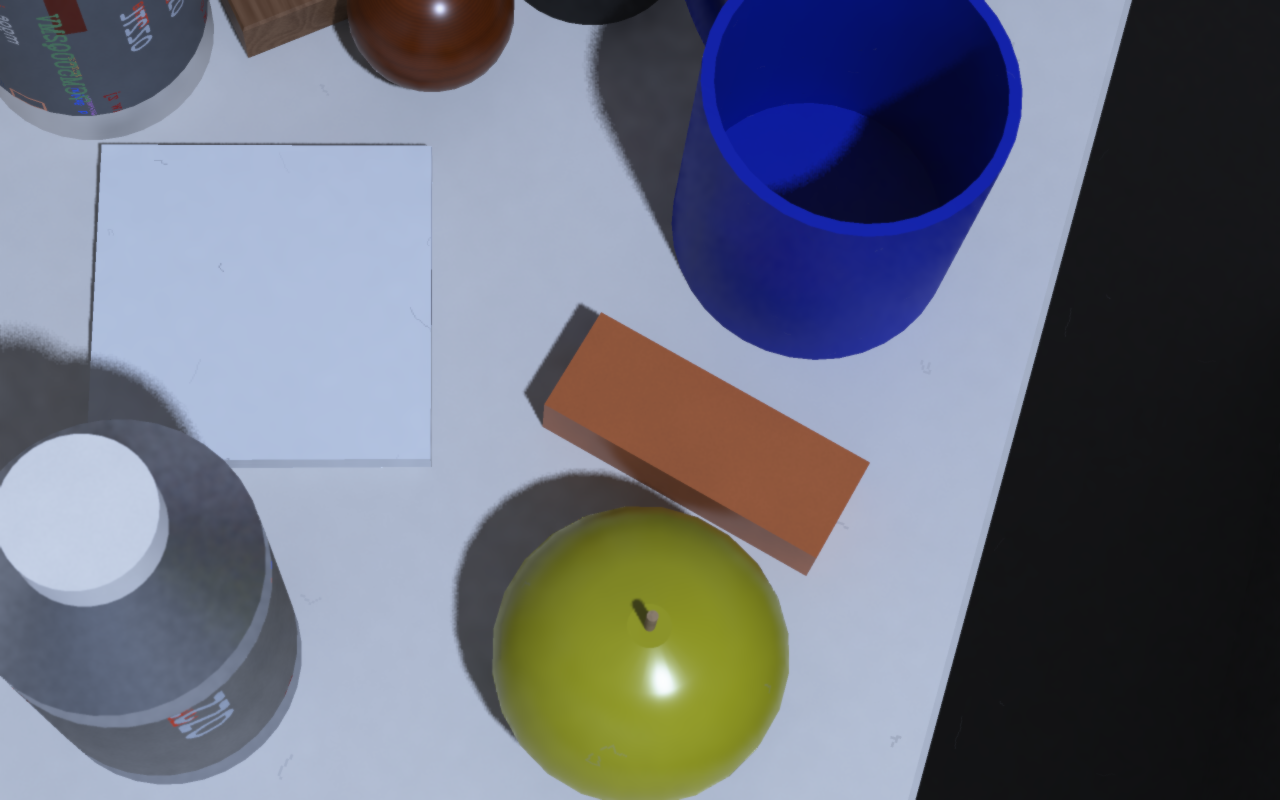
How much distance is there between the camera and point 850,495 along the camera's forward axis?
1.832ft

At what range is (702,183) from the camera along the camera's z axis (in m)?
0.537

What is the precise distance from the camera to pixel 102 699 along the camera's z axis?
17.80 inches

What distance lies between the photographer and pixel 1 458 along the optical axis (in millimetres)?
567

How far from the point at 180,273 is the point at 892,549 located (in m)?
0.191

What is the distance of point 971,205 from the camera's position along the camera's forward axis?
514 mm

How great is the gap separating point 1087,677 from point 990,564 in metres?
0.090

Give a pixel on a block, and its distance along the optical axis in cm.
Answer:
(703, 443), 56.0 cm

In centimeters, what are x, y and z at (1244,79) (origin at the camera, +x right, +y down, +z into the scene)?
(40.2, -21.3, 152.9)

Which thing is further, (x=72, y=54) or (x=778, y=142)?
(x=778, y=142)

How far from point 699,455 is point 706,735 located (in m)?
0.081

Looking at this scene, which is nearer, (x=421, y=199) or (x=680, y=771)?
(x=680, y=771)

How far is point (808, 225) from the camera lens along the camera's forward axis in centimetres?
50.7

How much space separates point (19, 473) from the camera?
0.426 m

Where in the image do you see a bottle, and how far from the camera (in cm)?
[143,601], 44.0 cm

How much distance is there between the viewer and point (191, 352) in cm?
57.1

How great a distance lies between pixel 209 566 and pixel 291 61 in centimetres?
19.6

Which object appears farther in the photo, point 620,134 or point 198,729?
point 620,134

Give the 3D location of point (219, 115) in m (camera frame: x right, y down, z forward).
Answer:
(-0.109, -0.074, 0.598)
